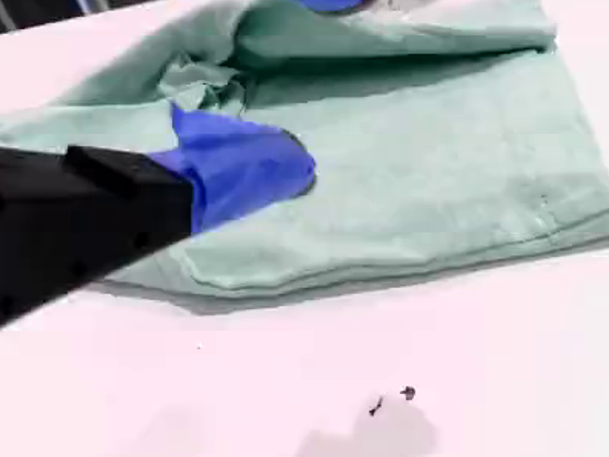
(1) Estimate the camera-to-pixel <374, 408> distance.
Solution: Roughly 133 mm.
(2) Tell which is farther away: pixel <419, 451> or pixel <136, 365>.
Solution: Pixel <136, 365>.
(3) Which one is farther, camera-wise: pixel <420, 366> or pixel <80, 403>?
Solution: Pixel <80, 403>.
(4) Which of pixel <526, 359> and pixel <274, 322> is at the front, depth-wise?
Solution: Pixel <526, 359>.
